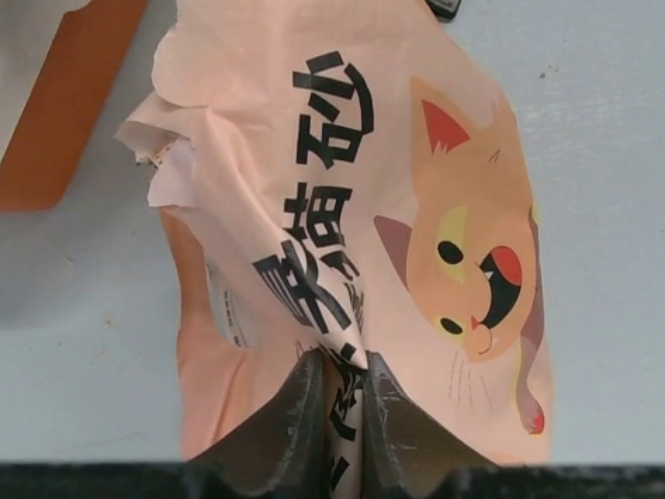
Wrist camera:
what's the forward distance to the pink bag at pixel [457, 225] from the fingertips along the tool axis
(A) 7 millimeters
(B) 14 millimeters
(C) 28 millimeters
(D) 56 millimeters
(D)
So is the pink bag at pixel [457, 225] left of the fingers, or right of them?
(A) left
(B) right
(B)
